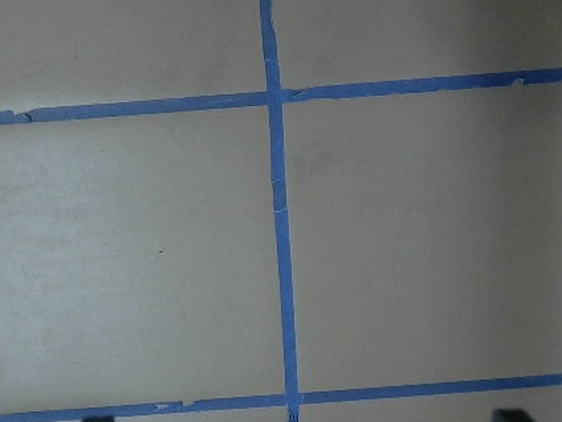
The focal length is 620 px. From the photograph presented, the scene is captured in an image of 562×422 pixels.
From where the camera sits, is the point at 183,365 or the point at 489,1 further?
the point at 183,365

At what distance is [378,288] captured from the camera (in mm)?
476

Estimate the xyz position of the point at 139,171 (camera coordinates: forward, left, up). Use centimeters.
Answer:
(44.9, 10.4, 2.9)

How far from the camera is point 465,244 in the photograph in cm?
47.3

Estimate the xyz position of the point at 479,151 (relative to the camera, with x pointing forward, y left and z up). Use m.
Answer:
(0.458, -0.145, 0.043)

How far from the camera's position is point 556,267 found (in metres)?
0.480

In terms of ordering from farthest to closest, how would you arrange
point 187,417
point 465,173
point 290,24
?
1. point 187,417
2. point 465,173
3. point 290,24

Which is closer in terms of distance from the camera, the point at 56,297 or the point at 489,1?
the point at 489,1

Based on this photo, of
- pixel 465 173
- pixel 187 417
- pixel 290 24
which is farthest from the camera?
pixel 187 417

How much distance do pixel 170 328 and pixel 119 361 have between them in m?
0.049

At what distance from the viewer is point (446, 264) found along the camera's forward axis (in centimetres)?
47.5

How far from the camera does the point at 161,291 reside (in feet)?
1.538

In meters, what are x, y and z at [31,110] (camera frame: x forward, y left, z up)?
(0.436, 0.180, 0.072)

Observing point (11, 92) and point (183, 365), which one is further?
point (183, 365)

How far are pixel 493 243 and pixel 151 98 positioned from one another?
0.276 meters

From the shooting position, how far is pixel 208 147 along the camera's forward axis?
1.469ft

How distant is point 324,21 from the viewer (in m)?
0.433

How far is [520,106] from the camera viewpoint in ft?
1.485

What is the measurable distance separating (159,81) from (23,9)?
4.17 inches

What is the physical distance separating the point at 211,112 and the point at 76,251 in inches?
5.77

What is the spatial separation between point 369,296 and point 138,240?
181 millimetres

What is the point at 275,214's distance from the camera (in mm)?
460

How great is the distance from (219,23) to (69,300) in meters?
0.236
